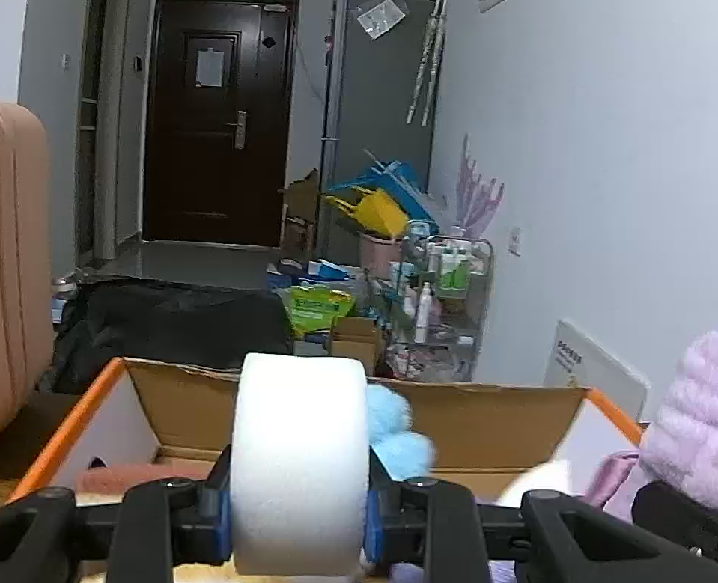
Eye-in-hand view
- Is the surface at (350, 140) more than 100 centimeters from where the picture was taken? Yes or no?
- yes
- Is the surface at (650, 489) at less than 6 centimeters from the camera? Yes or no?
- no
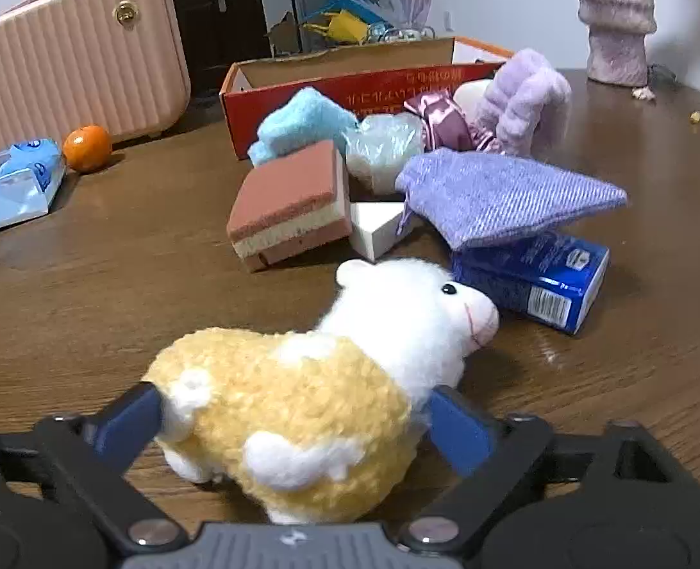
- Is the surface at (309, 106) more than 60 centimeters from where the picture was taken? Yes or no?
- no
- Is the orange seen at (87, 148) at less than 66 centimeters from the camera? Yes or no?
- yes
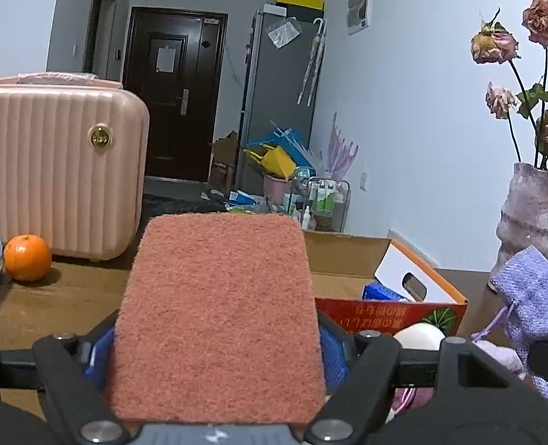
- Is the brown sponge seen at (218, 322) more than 30 centimeters from where the picture was taken? Yes or no?
- no
- Is the surface at (274, 376) at less than 4.6 centimeters from the camera? Yes or no?
- no
